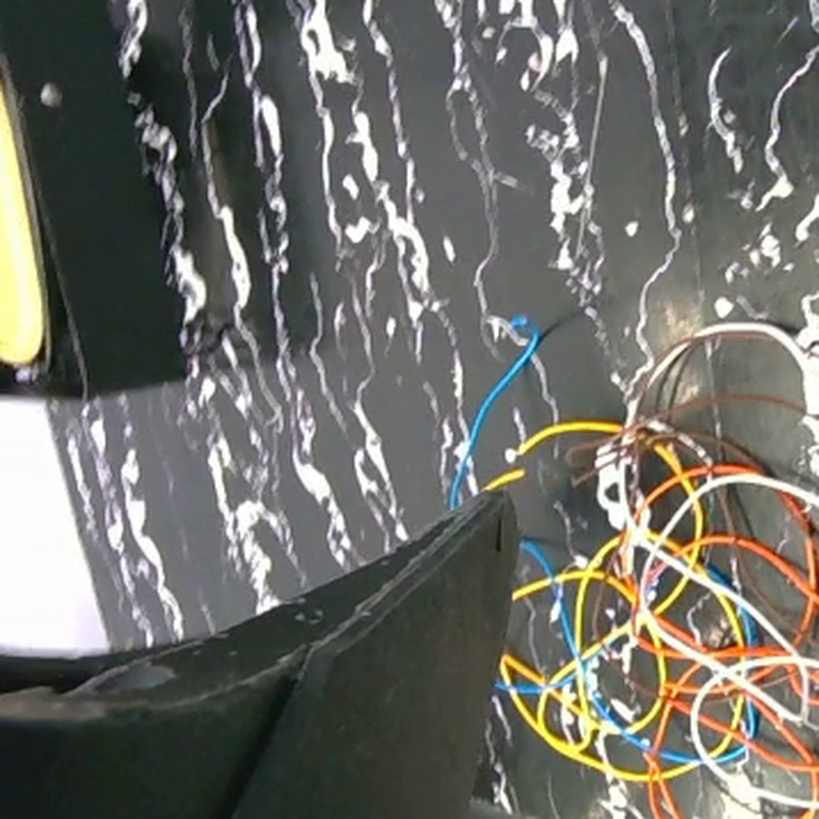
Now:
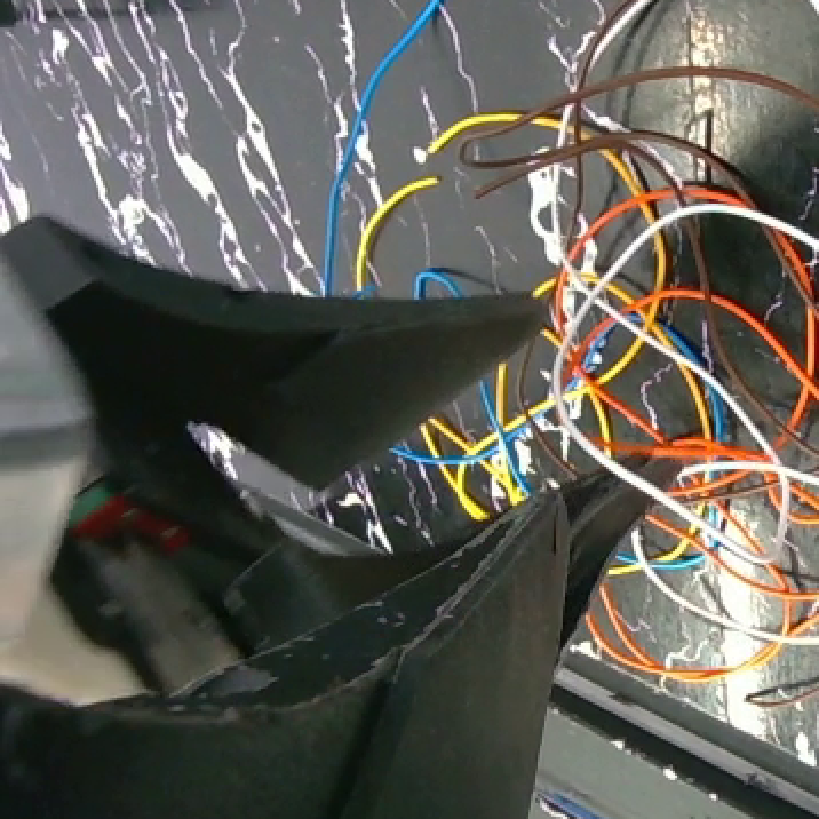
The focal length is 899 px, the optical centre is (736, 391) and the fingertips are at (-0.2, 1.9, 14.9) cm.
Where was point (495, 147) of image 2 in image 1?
[570, 447]
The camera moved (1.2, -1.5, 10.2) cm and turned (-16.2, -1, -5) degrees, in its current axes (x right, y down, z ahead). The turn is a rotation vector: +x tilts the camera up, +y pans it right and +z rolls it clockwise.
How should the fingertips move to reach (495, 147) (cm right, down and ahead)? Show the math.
In image 1: (570, 447)
Lens distortion: small
Without the rotation = (570, 447) rotated by (16.2, 1, 5) degrees = (589, 175)
Disparity in x = 589 - 495 = 94 px
Pixels from centre = 589 - 736 = -147 px
Depth = (focal length * move right - pixels from centre * move ahead) / disparity = (899 * 1.2 - (-147) * 10.2) / 94 = (1078.8 - (-1499.4)) / 94 = 2578.2 / 94 = 27.4 cm
Right of the camera = (x - centre x) * depth / focal length = (495 - 736) * 27.4 / 899 = -7.3 cm
Down from the camera = (y - centre y) * depth / focal length = (147 - 391) * 27.4 / 899 = -7.4 cm
Offset = (right, down, depth) - fingertips = (-7.3, -7.4, 27.4) - (-0.2, 1.9, 14.9) = (-7.1, -9.3, 12.5) cm
Would closing now pinch that exact spot? no
